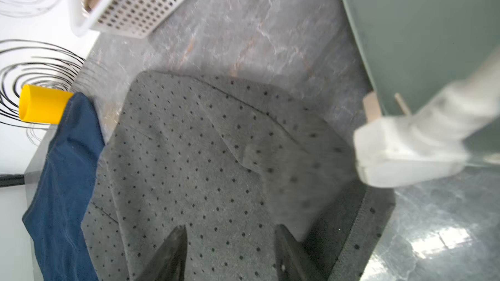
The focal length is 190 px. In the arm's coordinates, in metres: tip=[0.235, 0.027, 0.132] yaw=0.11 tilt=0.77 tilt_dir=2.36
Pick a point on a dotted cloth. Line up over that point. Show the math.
Dotted cloth: at (219, 159)
Going straight down, the gripper lands at: (291, 190)
Offset right in the picture ≈ -0.087 m
Offset up in the picture ≈ 0.030 m
Picture right, in the arm's axes = (cos(yaw), sin(yaw)) = (cos(0.11), sin(0.11)) = (0.994, 0.110)
Picture up, in the arm's axes = (-sin(yaw), cos(yaw)) = (-0.110, 0.994)
Move = offset right · picture right + offset up · picture up = -0.087 · (0.994, 0.110) + 0.030 · (-0.110, 0.994) = (-0.090, 0.020) m
Target = tip + move = (0.235, 0.027) + (-0.090, 0.020) = (0.145, 0.047) m
Length of the move = √((-0.090)² + 0.020²) = 0.092 m
Lined up to begin with (within 0.02 m)? 0.092 ≥ 0.02, so no
